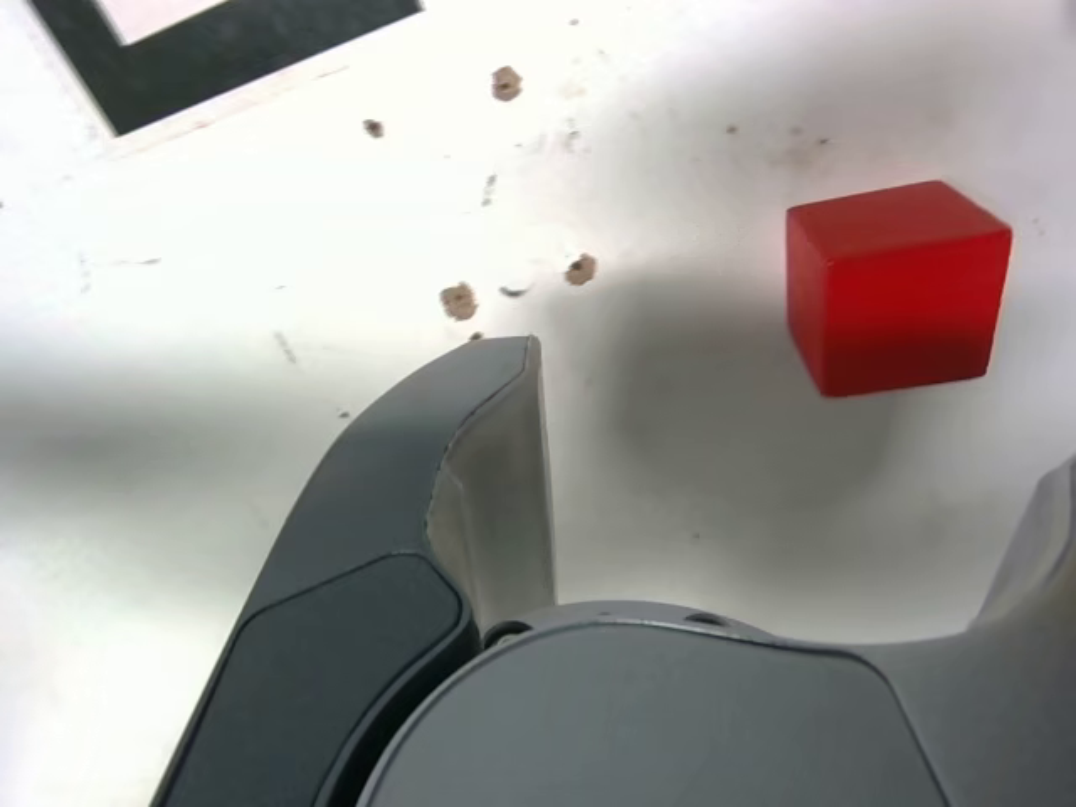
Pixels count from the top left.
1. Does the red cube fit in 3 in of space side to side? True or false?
true
